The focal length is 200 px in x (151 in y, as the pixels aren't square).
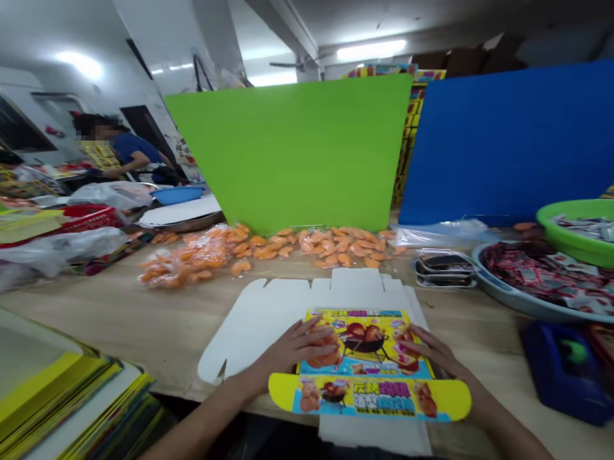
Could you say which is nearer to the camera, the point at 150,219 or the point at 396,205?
the point at 150,219

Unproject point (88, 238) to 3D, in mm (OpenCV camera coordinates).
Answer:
(-769, 39, 750)

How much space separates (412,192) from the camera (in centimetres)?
73.7

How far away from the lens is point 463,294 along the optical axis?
487 millimetres

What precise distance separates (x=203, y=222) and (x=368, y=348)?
3.055 ft

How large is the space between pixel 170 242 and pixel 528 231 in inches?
58.15

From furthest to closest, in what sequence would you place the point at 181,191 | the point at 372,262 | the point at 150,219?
the point at 181,191 → the point at 150,219 → the point at 372,262

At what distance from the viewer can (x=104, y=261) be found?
2.557ft

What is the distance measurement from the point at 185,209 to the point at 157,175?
4.110ft

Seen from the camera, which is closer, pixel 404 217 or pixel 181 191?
pixel 404 217

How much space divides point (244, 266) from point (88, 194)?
3.205 ft

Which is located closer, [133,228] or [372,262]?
[372,262]

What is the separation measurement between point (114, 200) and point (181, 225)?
0.427 meters

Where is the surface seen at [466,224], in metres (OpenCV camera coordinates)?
(0.638, -0.028, 0.763)

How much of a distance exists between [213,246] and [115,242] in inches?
18.78

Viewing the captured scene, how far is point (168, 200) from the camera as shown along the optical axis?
117.5 cm

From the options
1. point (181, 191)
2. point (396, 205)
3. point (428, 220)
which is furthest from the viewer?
point (181, 191)

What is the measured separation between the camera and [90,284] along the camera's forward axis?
671 mm

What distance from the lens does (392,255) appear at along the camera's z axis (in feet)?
2.111

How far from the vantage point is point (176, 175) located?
197.7 cm

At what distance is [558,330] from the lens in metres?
0.337

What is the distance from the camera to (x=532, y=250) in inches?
19.78

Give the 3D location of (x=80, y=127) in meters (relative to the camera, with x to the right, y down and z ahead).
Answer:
(-1.593, -0.964, 1.501)
